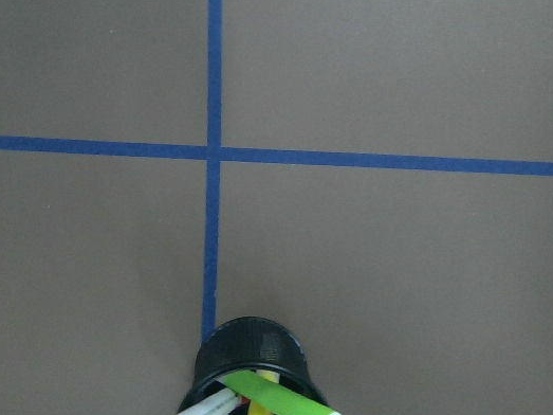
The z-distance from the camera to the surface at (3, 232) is 32.4 centimeters.
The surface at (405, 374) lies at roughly 36.5 centimeters from the camera.
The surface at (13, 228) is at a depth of 32.5 centimeters.
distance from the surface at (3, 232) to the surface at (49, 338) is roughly 7.9 centimeters
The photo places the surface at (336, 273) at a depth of 35.0 centimeters.
